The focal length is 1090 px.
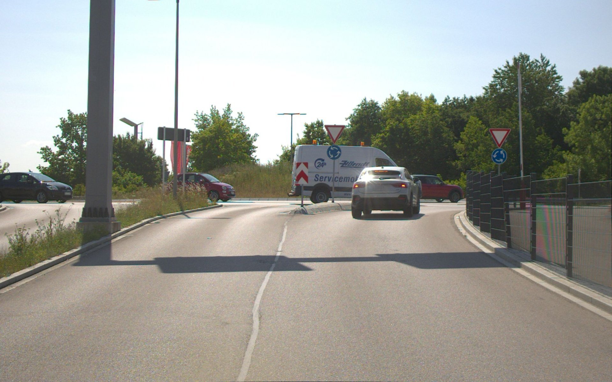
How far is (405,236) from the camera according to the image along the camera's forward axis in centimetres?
2370

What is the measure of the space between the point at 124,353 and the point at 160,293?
14.4 feet

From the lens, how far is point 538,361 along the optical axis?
349 inches

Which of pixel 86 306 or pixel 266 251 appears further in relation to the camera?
pixel 266 251

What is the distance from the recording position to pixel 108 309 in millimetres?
12365

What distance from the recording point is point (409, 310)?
11874 mm

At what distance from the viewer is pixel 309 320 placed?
37.1ft

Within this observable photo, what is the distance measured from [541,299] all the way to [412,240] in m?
10.2

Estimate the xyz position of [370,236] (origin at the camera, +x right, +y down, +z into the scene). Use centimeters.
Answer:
(145, 108, 2383)

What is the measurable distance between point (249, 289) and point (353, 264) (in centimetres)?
371

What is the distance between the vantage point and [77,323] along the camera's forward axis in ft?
37.2

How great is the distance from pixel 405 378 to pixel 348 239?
15.1 m

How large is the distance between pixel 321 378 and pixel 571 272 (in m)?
7.84

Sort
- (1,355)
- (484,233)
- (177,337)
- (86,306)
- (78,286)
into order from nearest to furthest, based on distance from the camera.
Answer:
(1,355)
(177,337)
(86,306)
(78,286)
(484,233)

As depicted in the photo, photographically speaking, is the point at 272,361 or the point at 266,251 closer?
the point at 272,361

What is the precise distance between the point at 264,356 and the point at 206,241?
14.0m

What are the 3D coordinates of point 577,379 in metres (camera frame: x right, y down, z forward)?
(2.00, 1.40, 8.01)

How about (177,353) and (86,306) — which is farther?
(86,306)

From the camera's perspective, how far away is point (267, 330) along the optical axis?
34.7ft

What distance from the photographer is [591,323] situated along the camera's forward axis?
426 inches

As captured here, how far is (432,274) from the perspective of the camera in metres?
15.8

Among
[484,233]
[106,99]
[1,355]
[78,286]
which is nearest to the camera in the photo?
[1,355]

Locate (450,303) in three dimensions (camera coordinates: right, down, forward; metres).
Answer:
(1.67, 1.32, 12.48)
